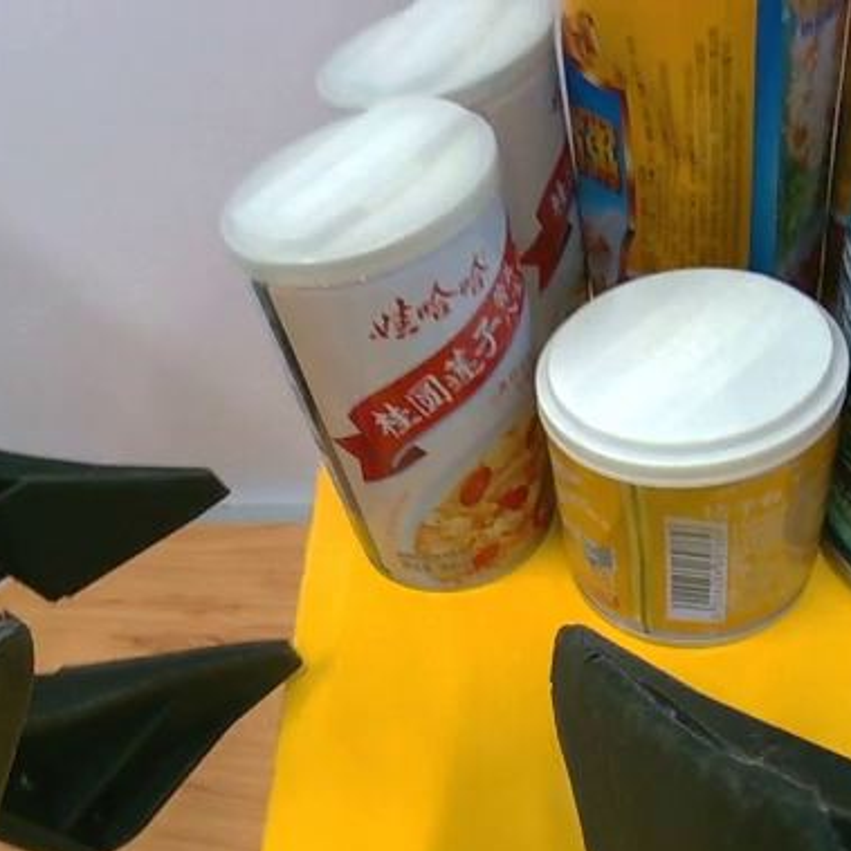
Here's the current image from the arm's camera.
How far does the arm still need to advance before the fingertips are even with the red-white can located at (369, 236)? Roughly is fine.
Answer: 0.08 meters
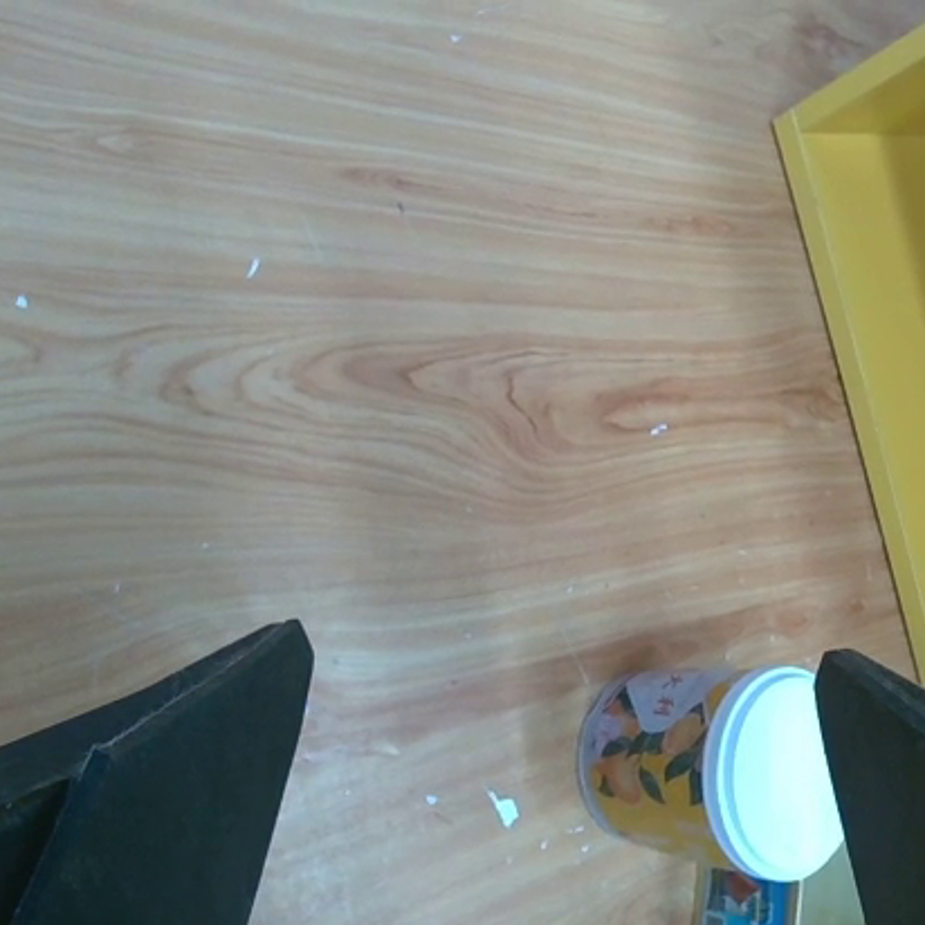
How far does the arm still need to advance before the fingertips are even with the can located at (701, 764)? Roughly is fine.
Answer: 0.04 meters
